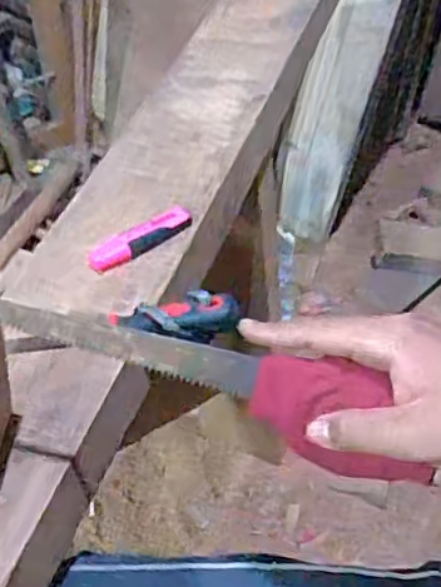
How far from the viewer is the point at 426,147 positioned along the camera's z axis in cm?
211.5

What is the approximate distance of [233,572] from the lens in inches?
20.47

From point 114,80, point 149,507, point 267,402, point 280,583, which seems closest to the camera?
point 267,402

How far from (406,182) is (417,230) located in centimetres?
43.7

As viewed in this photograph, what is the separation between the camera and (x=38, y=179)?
2.209 m

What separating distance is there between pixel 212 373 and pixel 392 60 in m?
1.501

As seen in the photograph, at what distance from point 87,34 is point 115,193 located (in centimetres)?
158.5

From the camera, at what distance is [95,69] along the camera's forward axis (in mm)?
2240

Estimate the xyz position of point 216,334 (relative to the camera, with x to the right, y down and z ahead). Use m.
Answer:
(-0.003, 0.035, 0.587)

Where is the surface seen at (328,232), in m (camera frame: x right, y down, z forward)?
(0.274, -0.148, 1.867)

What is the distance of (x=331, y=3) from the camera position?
1140mm

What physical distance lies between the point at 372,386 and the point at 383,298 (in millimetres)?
1385

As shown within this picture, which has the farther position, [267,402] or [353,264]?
[353,264]

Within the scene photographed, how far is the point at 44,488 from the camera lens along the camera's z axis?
1.649 feet

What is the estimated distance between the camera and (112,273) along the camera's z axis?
0.659 metres

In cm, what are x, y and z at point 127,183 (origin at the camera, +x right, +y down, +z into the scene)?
(-9.5, -10.9, 76.4)

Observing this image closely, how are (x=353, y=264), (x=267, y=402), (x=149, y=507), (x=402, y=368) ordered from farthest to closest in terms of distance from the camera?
(x=353, y=264) > (x=149, y=507) > (x=267, y=402) > (x=402, y=368)

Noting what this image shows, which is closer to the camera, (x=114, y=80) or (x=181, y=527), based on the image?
(x=181, y=527)

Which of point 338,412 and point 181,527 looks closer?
point 338,412

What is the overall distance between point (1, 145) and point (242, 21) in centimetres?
139.3

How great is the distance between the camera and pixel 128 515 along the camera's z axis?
44.38 inches

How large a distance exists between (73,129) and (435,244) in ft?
3.875

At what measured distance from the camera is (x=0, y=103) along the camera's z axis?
2.237m
